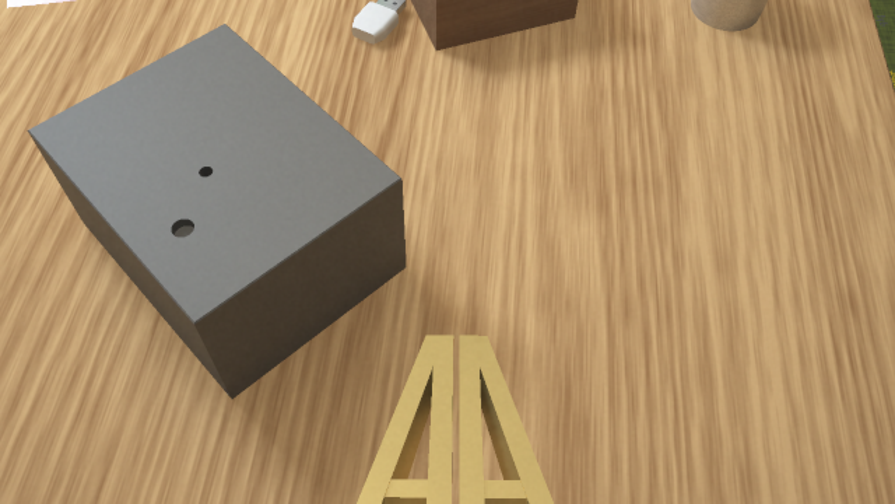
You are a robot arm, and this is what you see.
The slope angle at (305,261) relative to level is 90°.
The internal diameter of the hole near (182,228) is 0.3 in.
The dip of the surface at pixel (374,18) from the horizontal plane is 2°.
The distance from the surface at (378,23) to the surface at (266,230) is 6.6 in.
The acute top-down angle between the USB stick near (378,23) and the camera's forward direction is 28°.
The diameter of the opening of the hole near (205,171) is 0.2 in.
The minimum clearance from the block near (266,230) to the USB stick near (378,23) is 2.8 in.
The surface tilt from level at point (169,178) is 0°.
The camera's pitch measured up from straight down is 34°.
